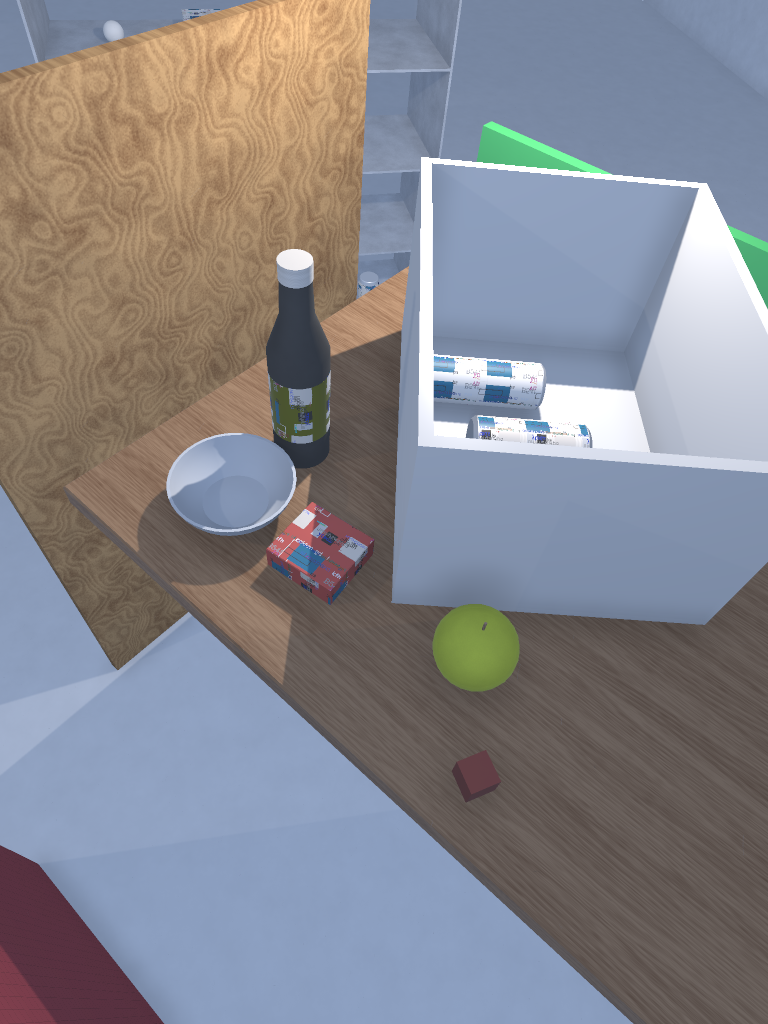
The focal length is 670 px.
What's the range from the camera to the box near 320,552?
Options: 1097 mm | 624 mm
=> 624 mm
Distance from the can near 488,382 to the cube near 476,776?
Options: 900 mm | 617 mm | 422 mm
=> 422 mm
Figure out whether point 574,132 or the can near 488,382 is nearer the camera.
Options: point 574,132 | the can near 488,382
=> the can near 488,382
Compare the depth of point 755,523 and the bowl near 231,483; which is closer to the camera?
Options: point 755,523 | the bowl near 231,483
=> point 755,523
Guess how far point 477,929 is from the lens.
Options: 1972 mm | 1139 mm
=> 1139 mm
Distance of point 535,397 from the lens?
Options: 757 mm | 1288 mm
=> 757 mm
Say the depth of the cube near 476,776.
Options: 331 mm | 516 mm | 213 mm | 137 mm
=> 516 mm
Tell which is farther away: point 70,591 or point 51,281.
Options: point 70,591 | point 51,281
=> point 70,591
